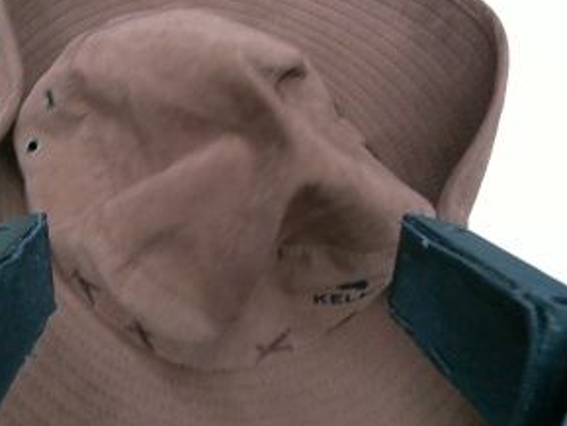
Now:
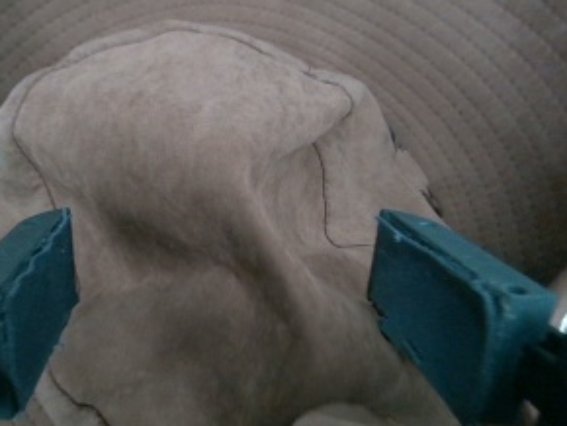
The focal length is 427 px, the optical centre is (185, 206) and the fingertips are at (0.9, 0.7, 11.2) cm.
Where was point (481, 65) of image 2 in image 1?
[391, 53]
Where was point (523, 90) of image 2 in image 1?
[421, 67]
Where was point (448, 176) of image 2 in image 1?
[379, 136]
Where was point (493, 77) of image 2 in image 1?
[400, 60]
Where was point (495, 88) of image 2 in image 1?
[403, 68]
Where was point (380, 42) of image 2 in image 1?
[319, 42]
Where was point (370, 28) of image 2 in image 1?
[310, 32]
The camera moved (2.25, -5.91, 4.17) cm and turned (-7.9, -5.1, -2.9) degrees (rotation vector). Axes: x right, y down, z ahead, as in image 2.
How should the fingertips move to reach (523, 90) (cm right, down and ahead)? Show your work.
Same point in image 1: (421, 67)
Lens distortion: small
With the camera's turn undone = (421, 67) rotated by (7.9, 5.1, 2.9) degrees = (498, 3)
Parallax in y = 3 - 90 = -87 px
Pixels from centre = 3 - 206 = -203 px
Depth = (focal length · move down - pixels from centre · move ahead) / parallax = (427 · (-5.91) - (-203) · 4.17) / (-87) = (-2523.57 - (-846.51)) / (-87) = -1677.06 / (-87) = 19.3 cm
Right of the camera ≈ 15.5 cm
Down from the camera ≈ -5.3 cm
Offset = (right, down, depth) - fingertips = (15.5, -5.3, 19.3) - (0.9, 0.7, 11.2) = (14.6, -6.0, 8.1) cm
Between the fingers? no
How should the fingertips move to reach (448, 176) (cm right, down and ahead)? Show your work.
Same point in image 1: (379, 136)
Lens distortion: small
With the camera's turn undone = (379, 136) rotated by (7.9, 5.1, 2.9) degrees = (439, 81)
Parallax in y = 81 - 176 = -95 px
Pixels from centre = 81 - 206 = -125 px
Depth = (focal length · move down - pixels from centre · move ahead) / parallax = (427 · (-5.91) - (-125) · 4.17) / (-95) = (-2523.57 - (-521.25)) / (-95) = -2002.32 / (-95) = 21.1 cm
Right of the camera ≈ 13.2 cm
Down from the camera ≈ -1.5 cm
Offset = (right, down, depth) - fingertips = (13.2, -1.5, 21.1) - (0.9, 0.7, 11.2) = (12.3, -2.2, 9.9) cm
Between the fingers? no
